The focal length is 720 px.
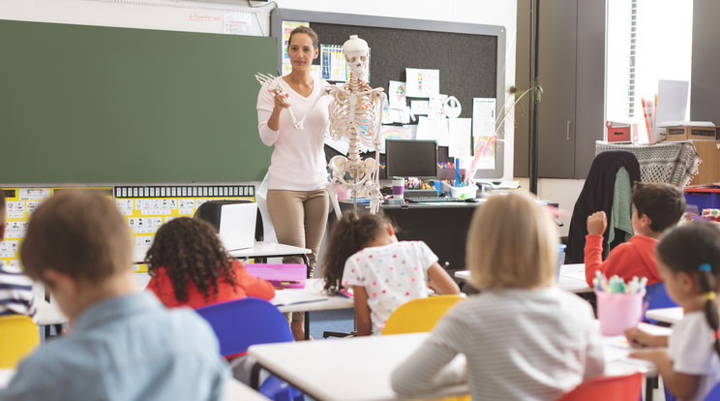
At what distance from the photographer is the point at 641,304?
183 cm

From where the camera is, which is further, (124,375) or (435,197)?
(435,197)

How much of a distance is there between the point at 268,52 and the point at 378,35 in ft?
3.21

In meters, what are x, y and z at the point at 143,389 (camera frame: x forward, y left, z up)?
(0.97, 0.29, -0.25)

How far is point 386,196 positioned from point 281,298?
2.74m

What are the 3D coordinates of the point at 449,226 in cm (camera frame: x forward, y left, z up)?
(580, -72, -21)

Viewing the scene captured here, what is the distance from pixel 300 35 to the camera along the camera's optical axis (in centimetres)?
369

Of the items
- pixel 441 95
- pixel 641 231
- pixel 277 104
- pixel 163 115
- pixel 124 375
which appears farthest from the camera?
pixel 441 95

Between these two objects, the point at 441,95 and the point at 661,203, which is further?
the point at 441,95

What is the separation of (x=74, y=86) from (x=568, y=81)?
4.12 m

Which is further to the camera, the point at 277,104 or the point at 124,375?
the point at 277,104

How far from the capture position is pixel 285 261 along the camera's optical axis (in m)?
3.67

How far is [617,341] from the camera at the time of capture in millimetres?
1798

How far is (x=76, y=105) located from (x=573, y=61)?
13.6 ft

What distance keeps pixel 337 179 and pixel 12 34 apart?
238cm

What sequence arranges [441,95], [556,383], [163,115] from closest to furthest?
[556,383] < [163,115] < [441,95]

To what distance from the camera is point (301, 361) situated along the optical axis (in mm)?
1557

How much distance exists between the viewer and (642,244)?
2645 mm

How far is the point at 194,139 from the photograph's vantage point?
5.09m

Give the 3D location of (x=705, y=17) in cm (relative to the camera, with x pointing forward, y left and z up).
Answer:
(527, -251, 133)

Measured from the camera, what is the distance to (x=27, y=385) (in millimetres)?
909

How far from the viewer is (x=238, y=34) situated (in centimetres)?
519

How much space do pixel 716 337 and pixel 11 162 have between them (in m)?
4.42
